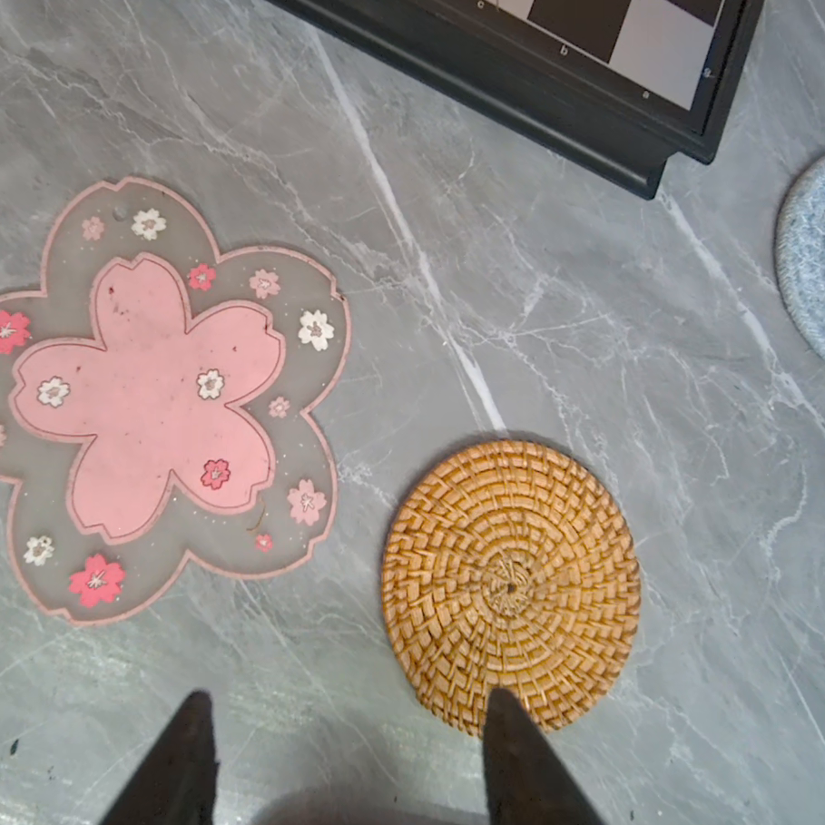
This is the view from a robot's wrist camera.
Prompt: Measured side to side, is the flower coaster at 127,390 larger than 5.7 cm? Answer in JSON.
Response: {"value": true}

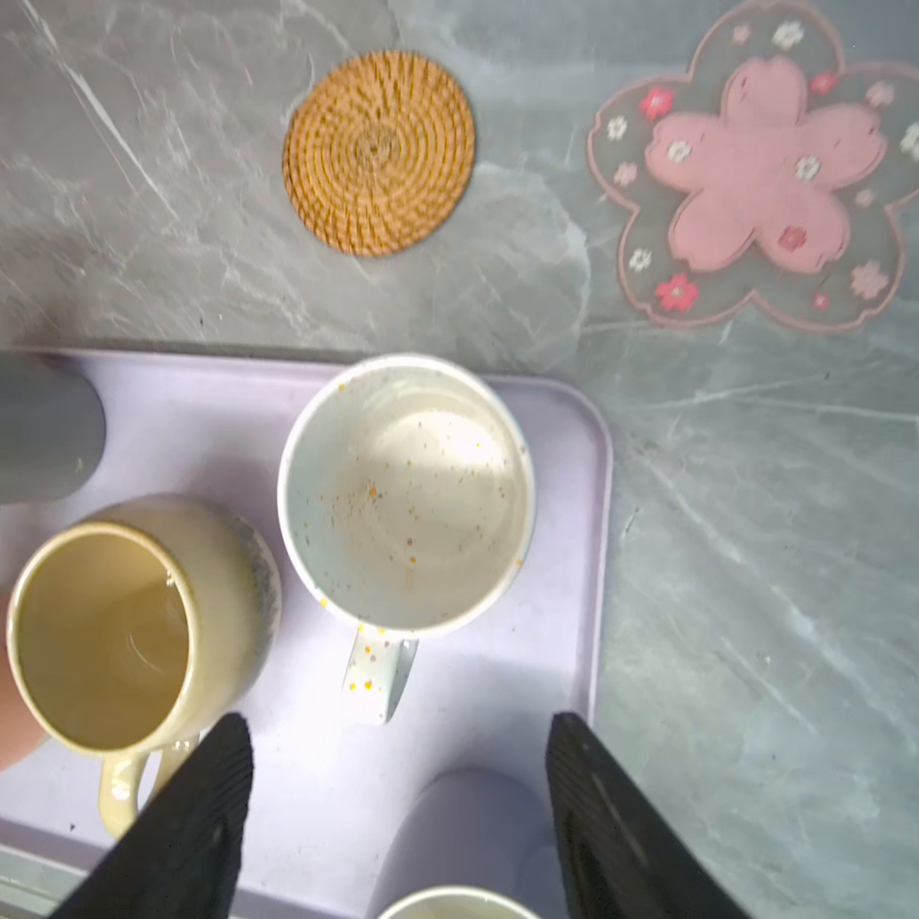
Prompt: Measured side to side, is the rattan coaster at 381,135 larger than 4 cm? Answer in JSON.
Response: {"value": true}

